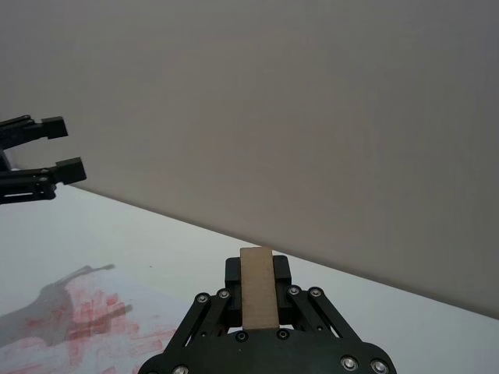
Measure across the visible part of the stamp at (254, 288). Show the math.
Real size: about 1.7 cm
Opposite edges: (241, 289), (275, 287)
Size in the image = sqrt((275 - 241)^2 + (289 - 287)^2) = 34 px
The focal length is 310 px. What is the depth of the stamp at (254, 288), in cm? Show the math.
Distance = focal length * real size / size in the image = 310 * 1.7 / 34 = 15.5 cm
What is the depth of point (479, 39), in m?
0.253
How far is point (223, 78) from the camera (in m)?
0.384
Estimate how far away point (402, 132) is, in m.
0.309
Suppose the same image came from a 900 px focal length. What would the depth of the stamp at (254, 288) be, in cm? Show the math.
Distance = focal length * real size / size in the image = 900 * 1.7 / 34 = 45.0 cm
